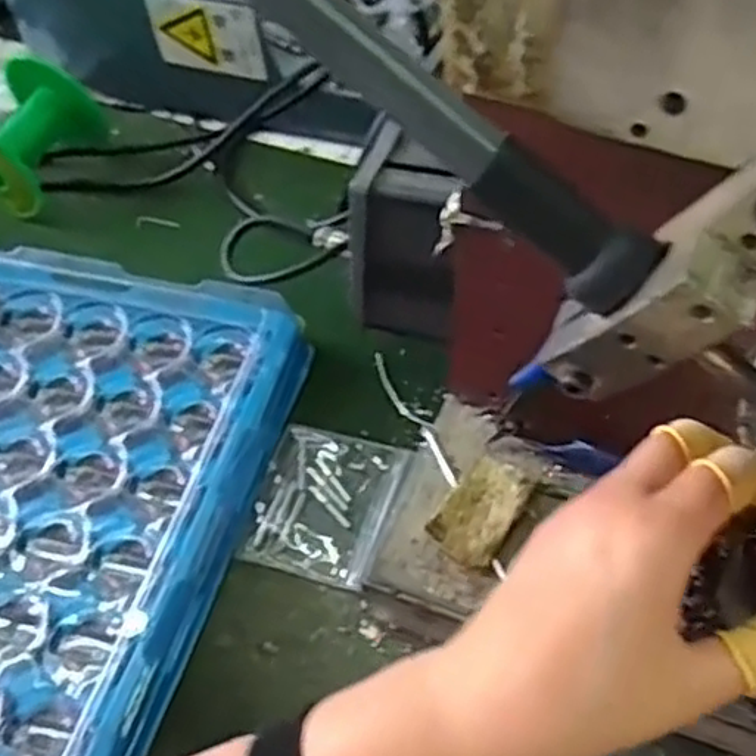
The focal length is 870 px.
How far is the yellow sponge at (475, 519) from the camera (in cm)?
37.6
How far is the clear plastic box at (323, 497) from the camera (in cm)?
43.7
